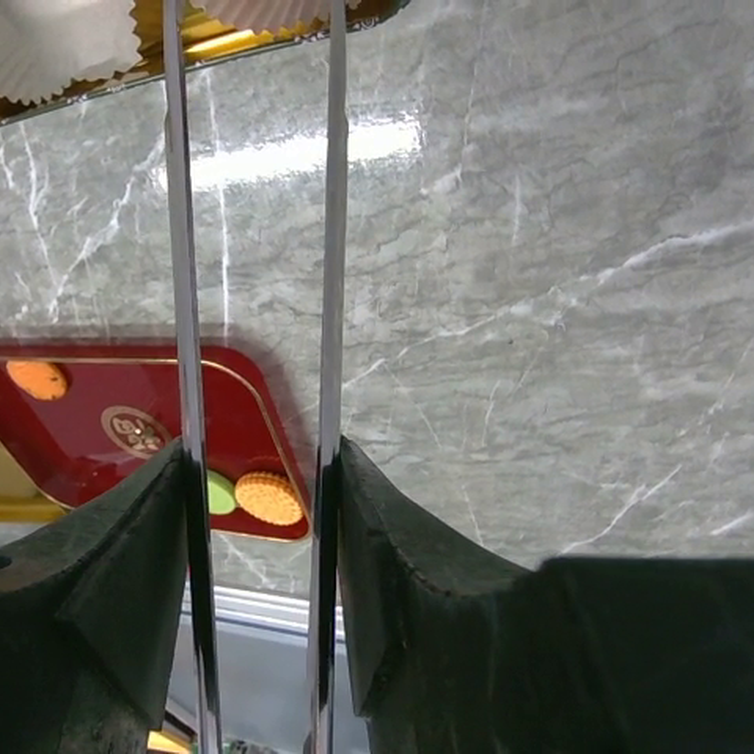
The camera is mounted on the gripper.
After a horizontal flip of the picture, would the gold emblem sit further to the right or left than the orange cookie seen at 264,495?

right

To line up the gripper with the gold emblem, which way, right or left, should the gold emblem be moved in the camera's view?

right

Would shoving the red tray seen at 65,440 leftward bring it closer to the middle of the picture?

no

